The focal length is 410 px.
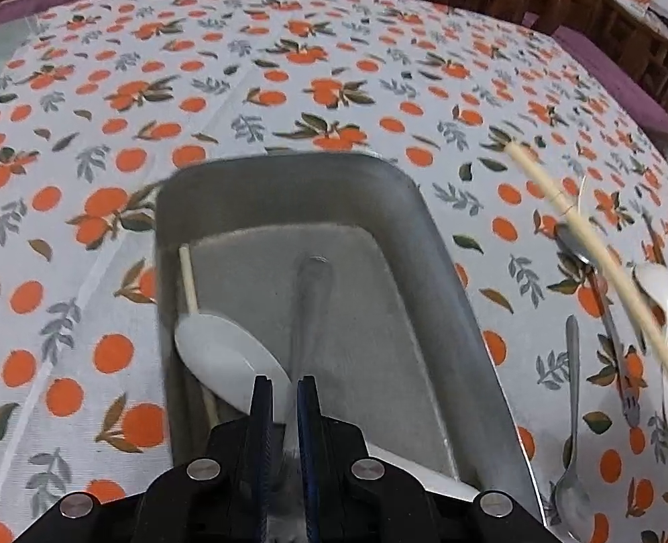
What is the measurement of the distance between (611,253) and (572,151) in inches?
5.27

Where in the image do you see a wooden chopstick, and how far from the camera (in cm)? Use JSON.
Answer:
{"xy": [602, 260], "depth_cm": 28.2}

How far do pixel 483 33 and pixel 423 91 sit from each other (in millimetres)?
282

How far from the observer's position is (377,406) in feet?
0.610

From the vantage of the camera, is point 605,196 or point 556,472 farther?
point 605,196

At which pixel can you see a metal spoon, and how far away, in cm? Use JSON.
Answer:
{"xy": [572, 475], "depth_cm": 18.3}

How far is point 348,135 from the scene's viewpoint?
29.7 cm

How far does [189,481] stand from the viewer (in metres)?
0.071

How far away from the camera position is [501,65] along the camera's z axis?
0.452 meters

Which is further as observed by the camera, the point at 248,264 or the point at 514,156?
the point at 514,156

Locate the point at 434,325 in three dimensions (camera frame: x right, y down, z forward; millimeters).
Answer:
(49, 26, 194)

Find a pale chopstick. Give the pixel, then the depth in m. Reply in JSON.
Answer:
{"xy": [190, 280], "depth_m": 0.200}

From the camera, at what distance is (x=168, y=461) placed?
155 millimetres

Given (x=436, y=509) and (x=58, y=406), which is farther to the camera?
(x=58, y=406)

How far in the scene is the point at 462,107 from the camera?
0.358 m

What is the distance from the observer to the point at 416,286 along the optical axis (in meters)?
0.207

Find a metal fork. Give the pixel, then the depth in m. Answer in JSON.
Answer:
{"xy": [304, 314], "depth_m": 0.205}

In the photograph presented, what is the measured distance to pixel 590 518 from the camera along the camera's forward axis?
0.556ft

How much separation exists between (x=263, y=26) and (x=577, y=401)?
44.6 cm

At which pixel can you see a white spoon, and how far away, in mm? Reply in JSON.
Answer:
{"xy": [220, 354], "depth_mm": 162}

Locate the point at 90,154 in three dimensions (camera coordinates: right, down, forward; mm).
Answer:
(-168, -84, 244)

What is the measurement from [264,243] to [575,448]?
0.707 feet

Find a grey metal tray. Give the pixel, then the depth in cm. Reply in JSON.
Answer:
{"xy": [448, 301], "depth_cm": 18.1}
